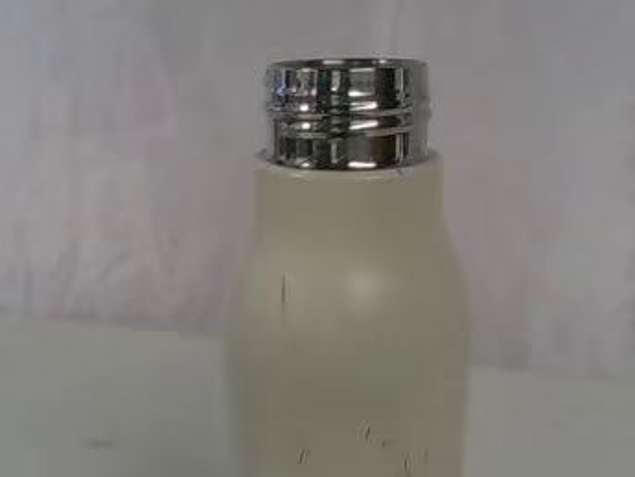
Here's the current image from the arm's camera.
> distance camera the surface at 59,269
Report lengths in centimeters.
67.8 cm.
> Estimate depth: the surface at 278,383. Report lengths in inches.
6.7 in.
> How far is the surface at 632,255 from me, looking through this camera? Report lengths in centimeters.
52.5 cm.
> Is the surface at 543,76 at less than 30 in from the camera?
Yes.
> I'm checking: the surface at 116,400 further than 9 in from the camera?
Yes.
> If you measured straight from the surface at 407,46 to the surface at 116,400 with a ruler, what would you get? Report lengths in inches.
12.6 in.
